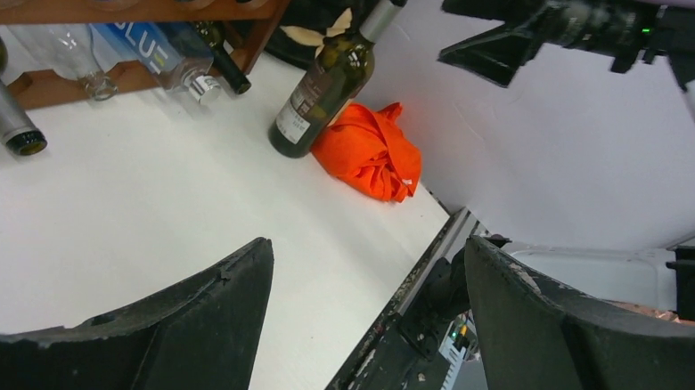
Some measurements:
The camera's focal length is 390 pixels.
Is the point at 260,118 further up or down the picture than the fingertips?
Up.
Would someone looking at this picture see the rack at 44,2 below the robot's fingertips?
No.
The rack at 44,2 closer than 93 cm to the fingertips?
Yes.
